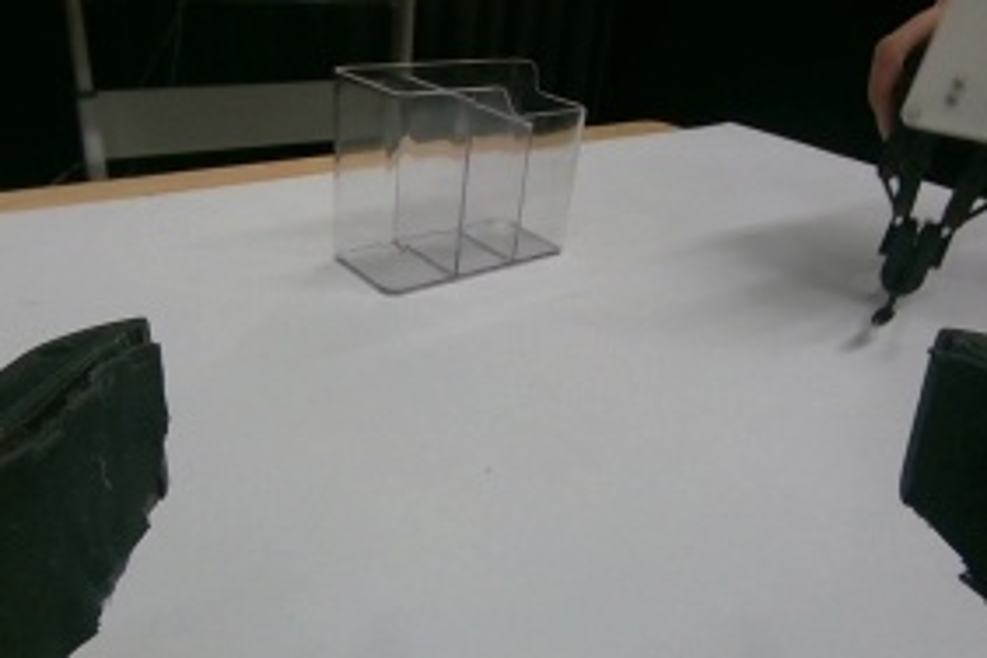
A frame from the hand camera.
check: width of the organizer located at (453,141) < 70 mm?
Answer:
no
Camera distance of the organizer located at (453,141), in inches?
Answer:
14.5 in
